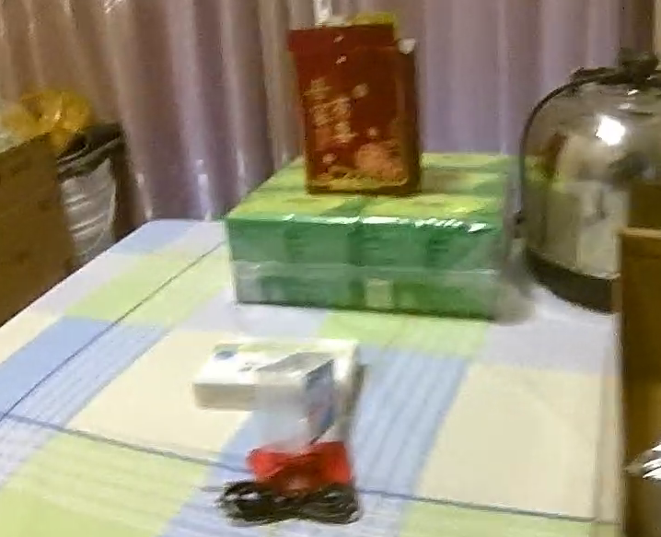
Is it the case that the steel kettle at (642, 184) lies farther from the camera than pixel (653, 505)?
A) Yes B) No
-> A) Yes
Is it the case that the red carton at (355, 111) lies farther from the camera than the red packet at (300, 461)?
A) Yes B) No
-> A) Yes
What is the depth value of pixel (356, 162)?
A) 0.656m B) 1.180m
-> A) 0.656m
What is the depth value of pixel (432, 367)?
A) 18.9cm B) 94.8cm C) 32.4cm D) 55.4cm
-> D) 55.4cm
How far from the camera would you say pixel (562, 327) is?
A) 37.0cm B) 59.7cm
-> B) 59.7cm
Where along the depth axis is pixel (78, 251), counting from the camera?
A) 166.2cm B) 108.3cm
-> A) 166.2cm
